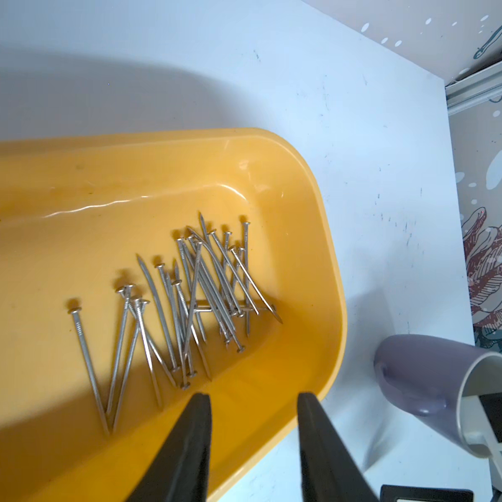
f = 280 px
Query: how far ahead along the gripper direction is the lilac mug @ (421, 377)
Result: Still 4.8 in.
Query: If the gripper moves 8 in in the direction it points, is it still short of the nails @ (192, 303), or not?
Result: no
Query: Measure the sideways offset of the nails @ (192, 303) from the jaws.
Result: My estimate is 1.8 in left.
Query: left or right to line up w/ the lilac mug @ (421, 377)?
Result: Right, that's it.
